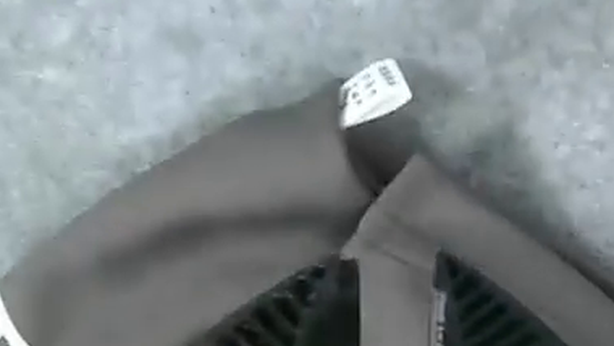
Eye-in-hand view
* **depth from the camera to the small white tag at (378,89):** 14.9 cm
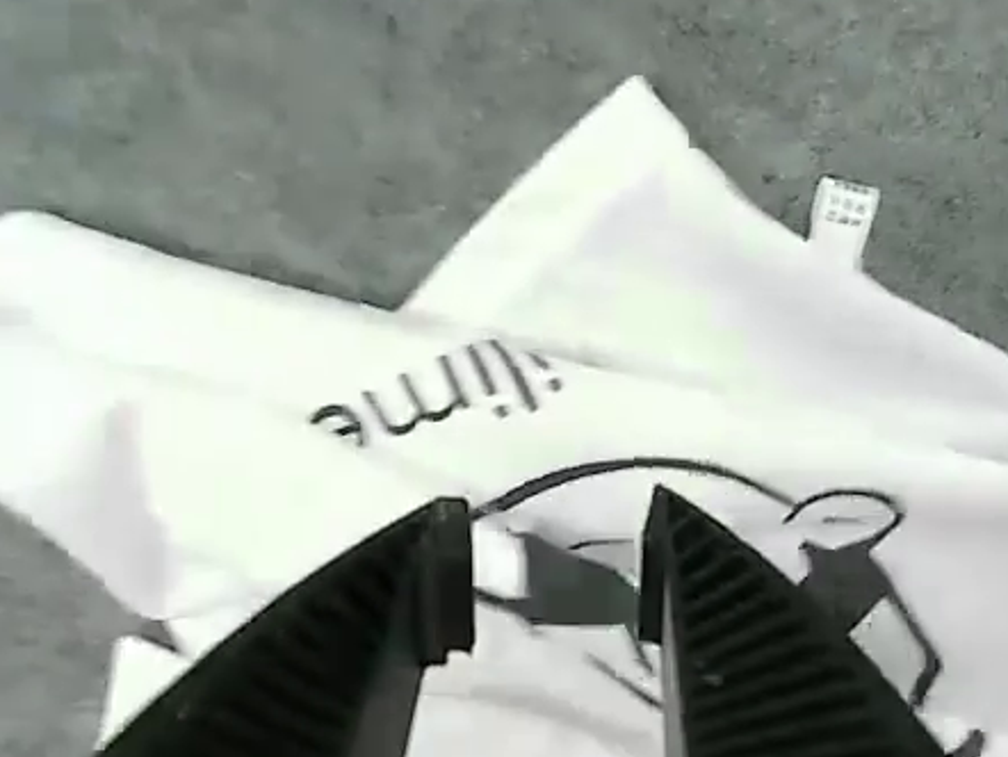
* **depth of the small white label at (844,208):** 22.2 cm
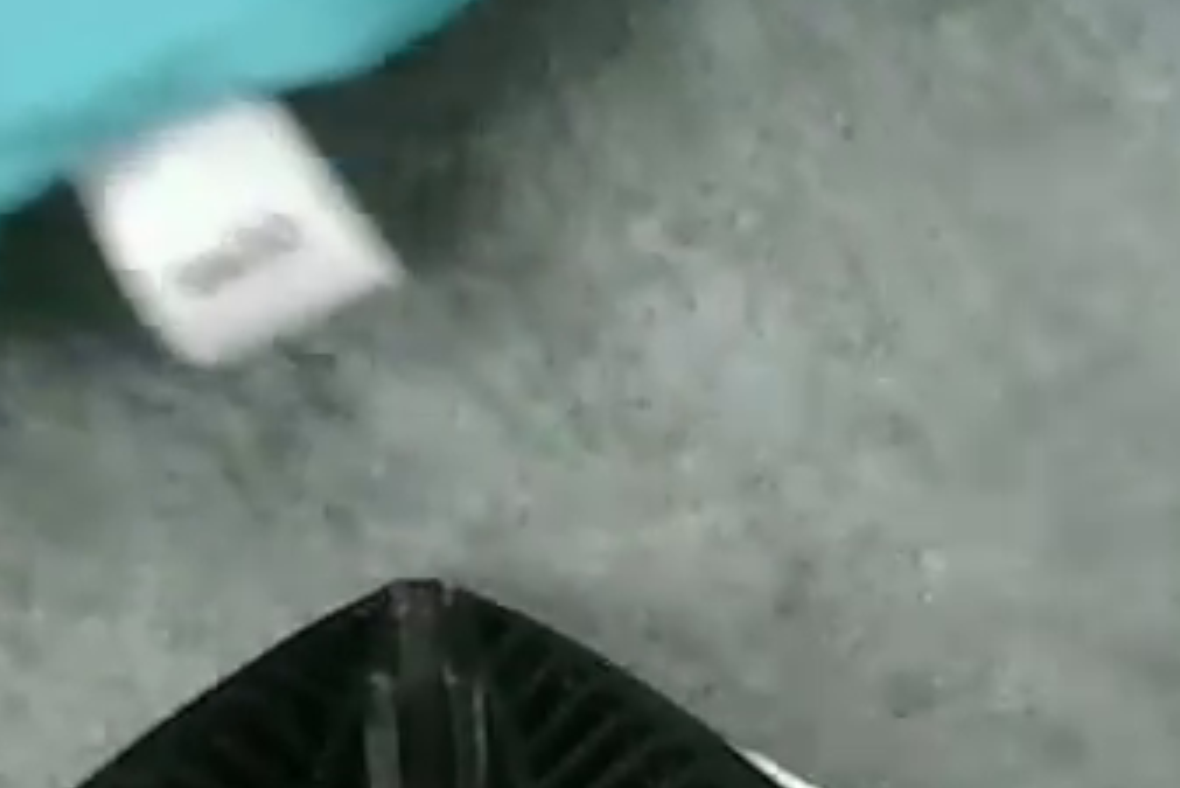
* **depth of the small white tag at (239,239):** 9.2 cm
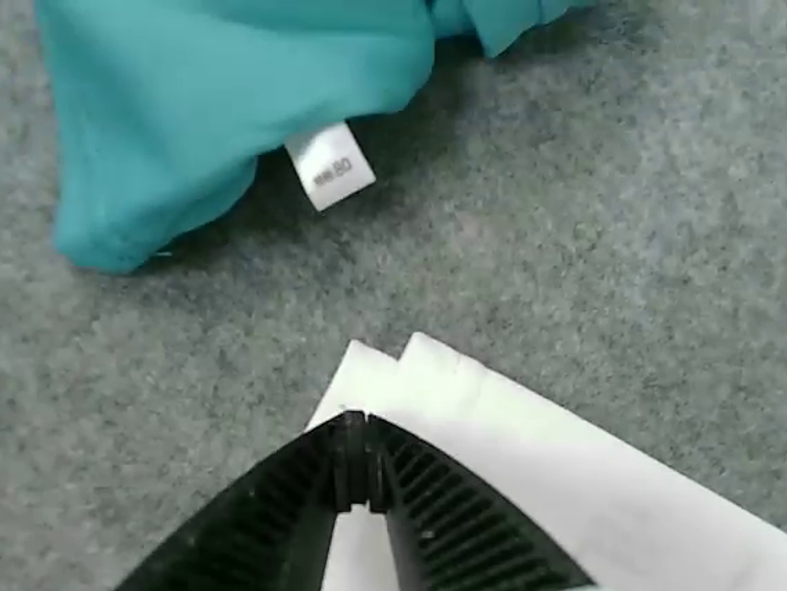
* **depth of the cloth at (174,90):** 11.8 cm
